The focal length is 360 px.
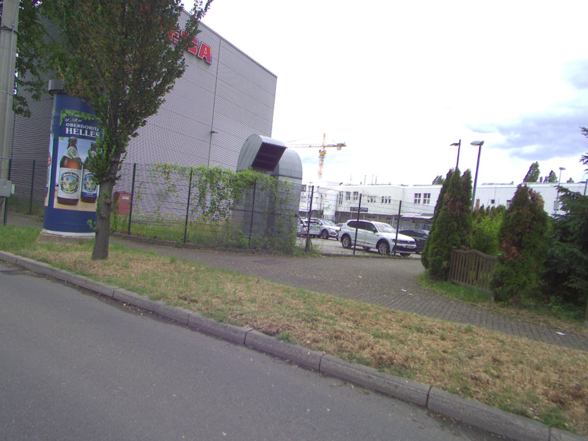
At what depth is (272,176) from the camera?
15.1 m

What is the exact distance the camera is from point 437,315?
7003mm

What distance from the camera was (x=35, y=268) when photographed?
23.8 feet

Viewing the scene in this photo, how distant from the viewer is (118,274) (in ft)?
22.2

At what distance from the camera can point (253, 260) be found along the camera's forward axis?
38.0 ft

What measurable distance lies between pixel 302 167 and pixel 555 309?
9.92m

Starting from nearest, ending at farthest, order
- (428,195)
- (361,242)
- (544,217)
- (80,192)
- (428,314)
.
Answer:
(428,314), (544,217), (80,192), (361,242), (428,195)

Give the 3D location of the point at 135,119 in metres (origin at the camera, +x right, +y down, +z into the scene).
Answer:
(-3.34, -2.04, 7.57)

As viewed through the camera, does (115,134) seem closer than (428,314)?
No

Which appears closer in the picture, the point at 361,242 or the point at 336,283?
the point at 336,283

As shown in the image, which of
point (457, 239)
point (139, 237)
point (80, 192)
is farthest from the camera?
point (139, 237)

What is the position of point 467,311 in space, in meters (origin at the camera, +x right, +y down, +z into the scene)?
(3.60, 1.82, 7.63)

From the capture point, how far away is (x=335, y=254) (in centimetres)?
1613

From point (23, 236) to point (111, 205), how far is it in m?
4.11

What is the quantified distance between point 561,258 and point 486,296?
182cm

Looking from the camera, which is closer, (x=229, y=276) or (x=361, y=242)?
(x=229, y=276)

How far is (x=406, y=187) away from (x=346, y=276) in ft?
241

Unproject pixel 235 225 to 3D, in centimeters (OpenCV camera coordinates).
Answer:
(-203, 19, 1250)

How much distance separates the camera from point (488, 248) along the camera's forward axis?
35.8ft

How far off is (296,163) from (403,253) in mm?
6978

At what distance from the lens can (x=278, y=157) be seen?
1389 centimetres

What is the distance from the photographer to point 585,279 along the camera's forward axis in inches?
319

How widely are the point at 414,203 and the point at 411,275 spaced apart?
69.1 m
